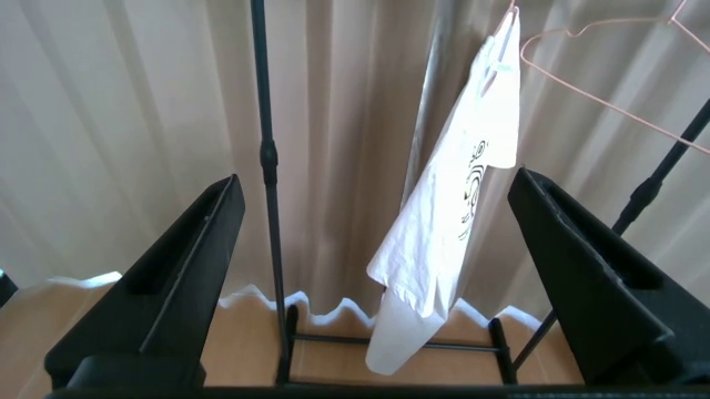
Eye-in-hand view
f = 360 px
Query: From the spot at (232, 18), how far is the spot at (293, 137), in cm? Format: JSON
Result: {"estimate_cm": 30.2}
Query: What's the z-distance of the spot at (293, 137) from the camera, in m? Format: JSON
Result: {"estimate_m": 0.935}
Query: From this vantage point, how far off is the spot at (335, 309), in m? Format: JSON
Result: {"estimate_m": 1.428}
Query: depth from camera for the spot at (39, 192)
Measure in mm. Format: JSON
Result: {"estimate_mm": 1184}
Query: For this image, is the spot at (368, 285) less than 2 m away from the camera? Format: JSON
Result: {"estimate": true}
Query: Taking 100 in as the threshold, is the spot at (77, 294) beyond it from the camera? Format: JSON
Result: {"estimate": false}
